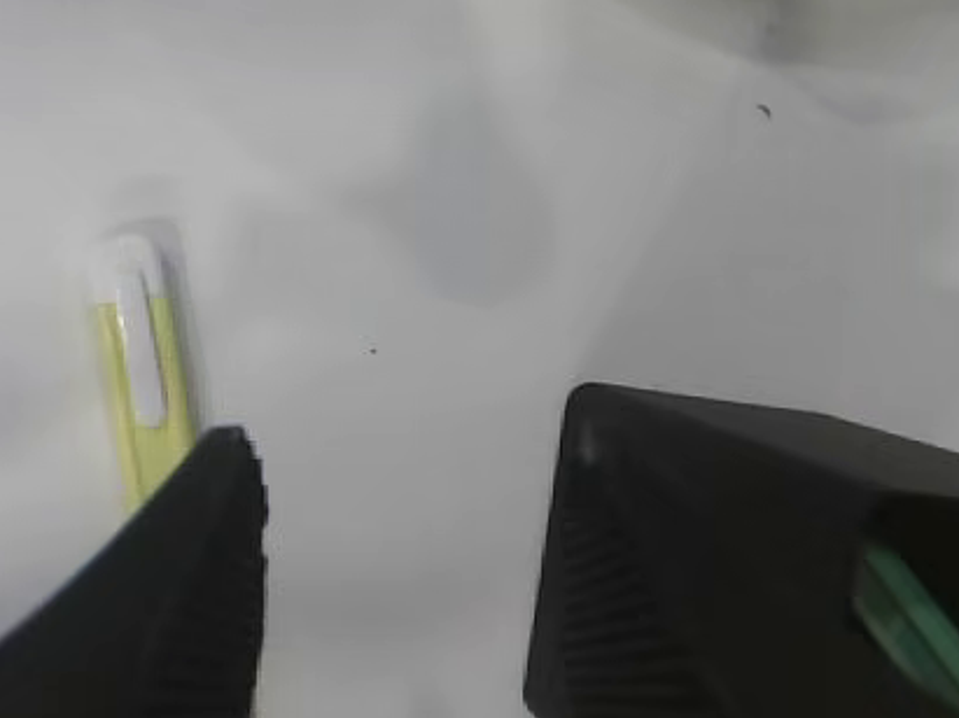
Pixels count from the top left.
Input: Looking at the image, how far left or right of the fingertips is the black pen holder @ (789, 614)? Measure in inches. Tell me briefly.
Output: Close to 1.0 inches right.
